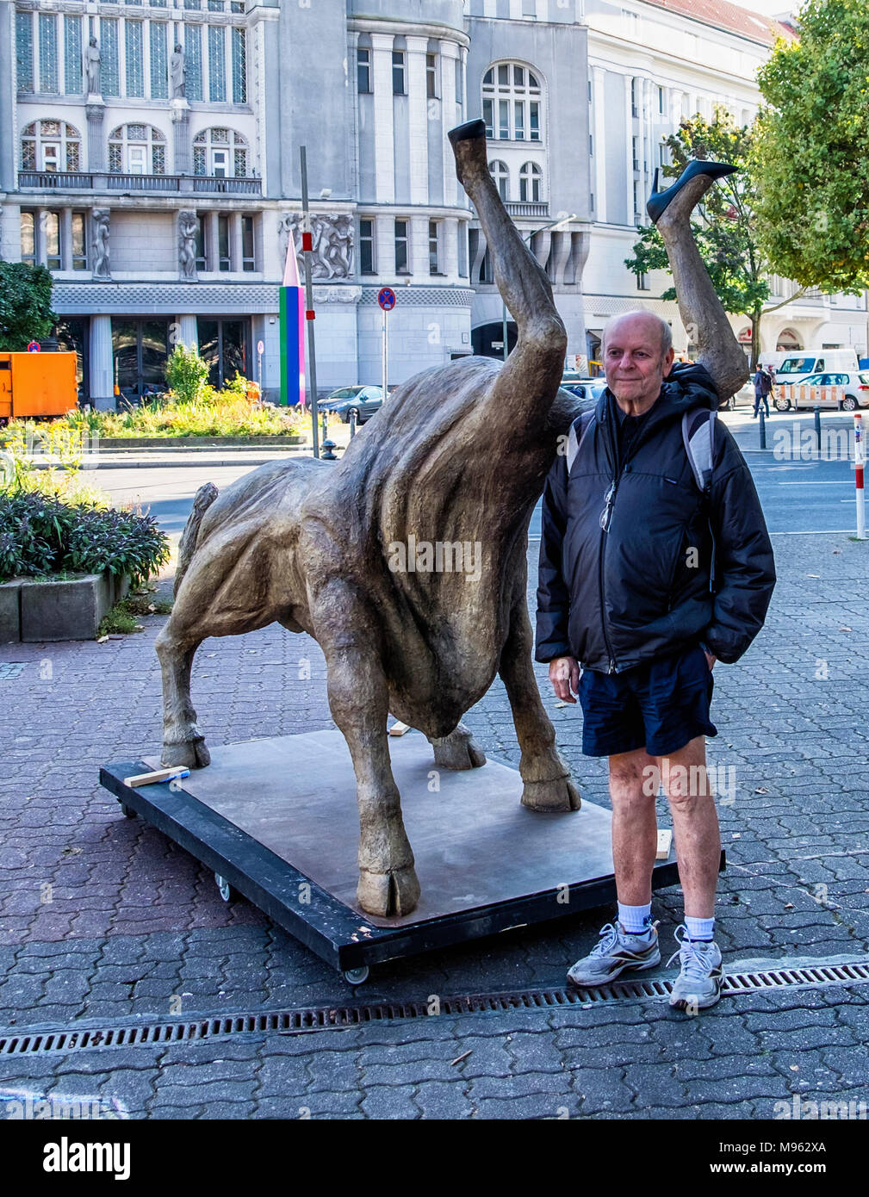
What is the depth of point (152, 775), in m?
5.203
